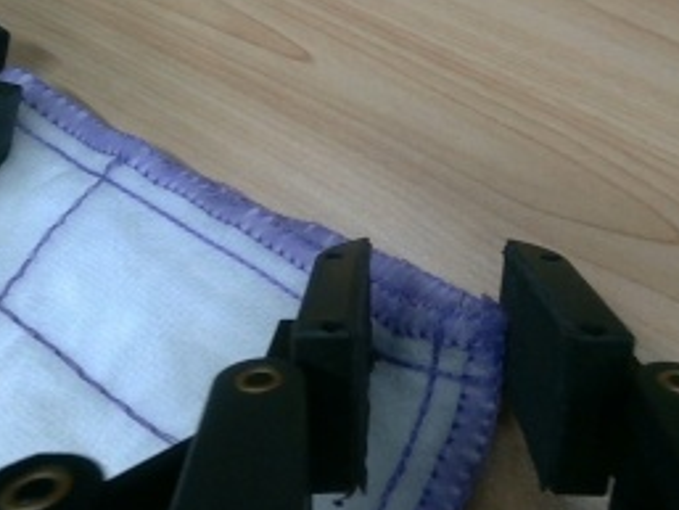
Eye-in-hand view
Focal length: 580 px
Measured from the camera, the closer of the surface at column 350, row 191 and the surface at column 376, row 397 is the surface at column 376, row 397.
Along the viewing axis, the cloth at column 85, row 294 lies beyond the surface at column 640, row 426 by 0.064 metres.
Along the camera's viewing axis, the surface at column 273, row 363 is 0.072 metres out.
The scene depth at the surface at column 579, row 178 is 0.124 metres.
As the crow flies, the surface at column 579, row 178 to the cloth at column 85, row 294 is 0.111 metres.
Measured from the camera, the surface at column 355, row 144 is 0.136 metres away.
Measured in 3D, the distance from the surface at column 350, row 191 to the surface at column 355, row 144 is 0.013 metres.
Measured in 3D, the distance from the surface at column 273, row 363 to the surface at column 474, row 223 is 0.066 metres.
